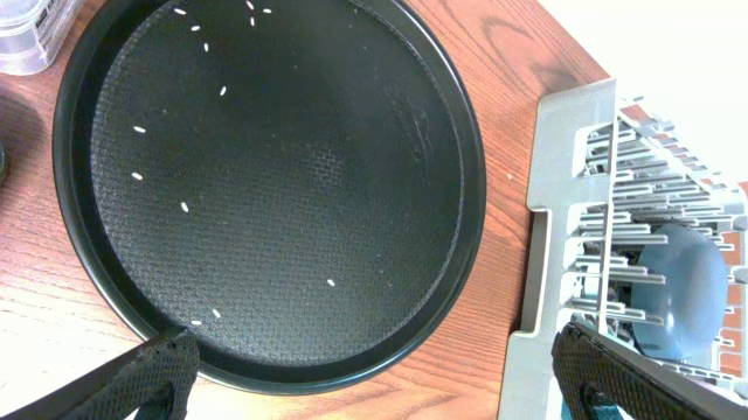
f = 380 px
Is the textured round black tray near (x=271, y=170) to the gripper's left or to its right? Left
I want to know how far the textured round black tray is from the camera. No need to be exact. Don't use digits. Thirty centimetres
